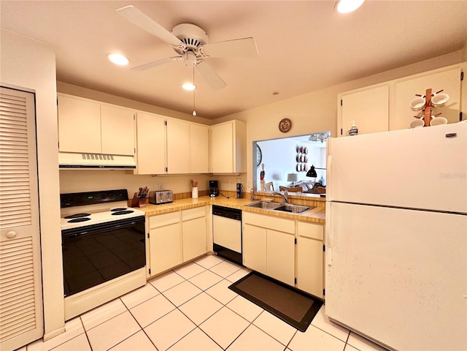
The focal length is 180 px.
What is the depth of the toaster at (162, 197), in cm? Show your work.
Edges: (149, 198), (173, 196)
Actual size ≈ 38.4 cm
Size in the image = √((173 − 149)² + (198 − 196)²) = 24 px
Distance from the camera = focal length × actual size / size in the image = 180 × 38.4 / 24 = 288.0 cm
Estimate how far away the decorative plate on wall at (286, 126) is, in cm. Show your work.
Edges: (285, 118), (285, 133)
Actual size ≈ 23.0 cm
Size in the image = 133 − 118 = 15 px
Distance from the camera = focal length × actual size / size in the image = 180 × 23.0 / 15 = 276.0 cm
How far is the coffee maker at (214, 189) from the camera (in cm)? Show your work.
Edges: (213, 180), (214, 197)
Actual size ≈ 33.4 cm
Size in the image = √((214 − 213)² + (197 − 180)²) = 17 px
Distance from the camera = focal length × actual size / size in the image = 180 × 33.4 / 17 = 353.6 cm
